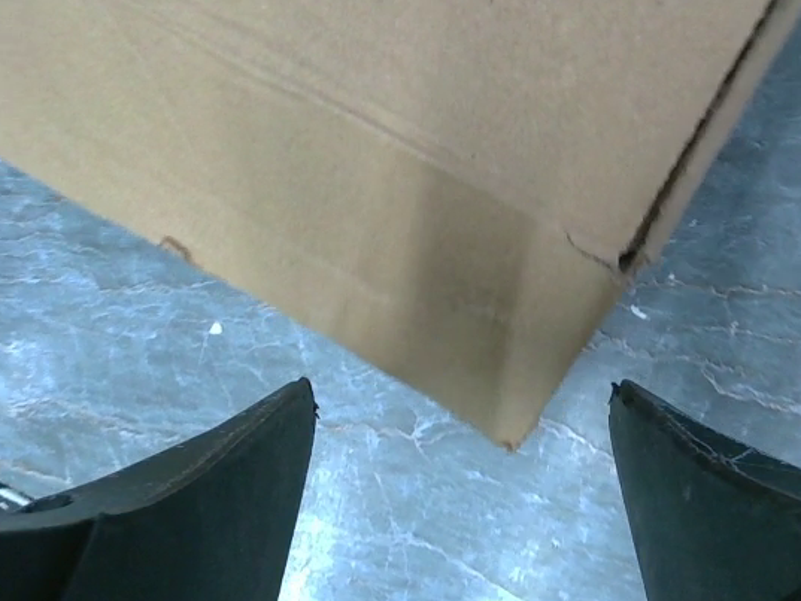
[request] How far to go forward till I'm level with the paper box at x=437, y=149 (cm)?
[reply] 1.6 cm.
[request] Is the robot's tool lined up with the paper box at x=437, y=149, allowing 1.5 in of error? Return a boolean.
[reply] False
